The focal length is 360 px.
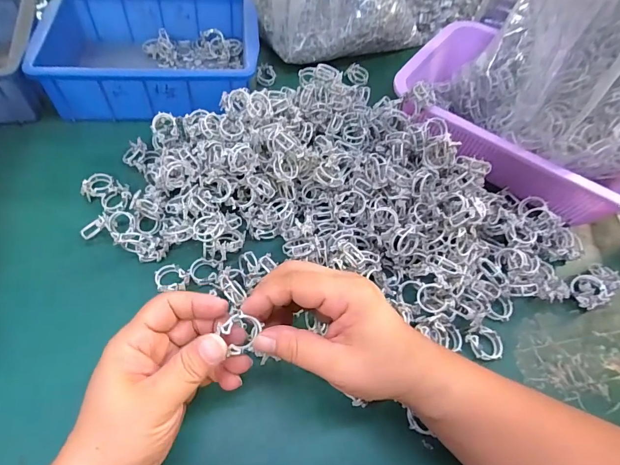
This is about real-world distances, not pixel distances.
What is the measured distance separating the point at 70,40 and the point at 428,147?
0.46 m

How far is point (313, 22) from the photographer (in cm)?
47.1

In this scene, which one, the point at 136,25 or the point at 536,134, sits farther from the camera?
the point at 136,25

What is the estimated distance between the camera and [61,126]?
0.40 meters

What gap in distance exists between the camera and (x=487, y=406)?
0.23 metres

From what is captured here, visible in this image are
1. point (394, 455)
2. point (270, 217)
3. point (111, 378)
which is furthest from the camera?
point (270, 217)

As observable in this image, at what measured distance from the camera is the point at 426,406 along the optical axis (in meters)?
0.22

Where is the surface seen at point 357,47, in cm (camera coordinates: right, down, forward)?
(6.0, -24.6, 49.1)

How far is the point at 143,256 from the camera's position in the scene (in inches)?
12.48

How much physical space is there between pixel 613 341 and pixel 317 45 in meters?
0.44

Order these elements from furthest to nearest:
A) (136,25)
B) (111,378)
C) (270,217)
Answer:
(136,25)
(270,217)
(111,378)

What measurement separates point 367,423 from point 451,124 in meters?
0.28

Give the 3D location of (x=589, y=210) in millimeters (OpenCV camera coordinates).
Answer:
(255, -21, 367)

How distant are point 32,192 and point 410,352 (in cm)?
39.3

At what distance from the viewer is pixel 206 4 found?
46.4 centimetres

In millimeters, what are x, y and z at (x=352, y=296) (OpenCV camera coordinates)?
(23, 37, 213)

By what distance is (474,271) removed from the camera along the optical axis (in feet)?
1.10

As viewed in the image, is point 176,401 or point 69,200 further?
point 69,200

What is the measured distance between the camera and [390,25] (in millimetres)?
494

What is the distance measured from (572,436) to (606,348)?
14.3cm

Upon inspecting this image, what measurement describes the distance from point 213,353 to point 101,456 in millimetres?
75

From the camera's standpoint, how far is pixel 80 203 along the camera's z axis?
351 millimetres

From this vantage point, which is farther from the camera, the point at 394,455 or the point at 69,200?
the point at 69,200
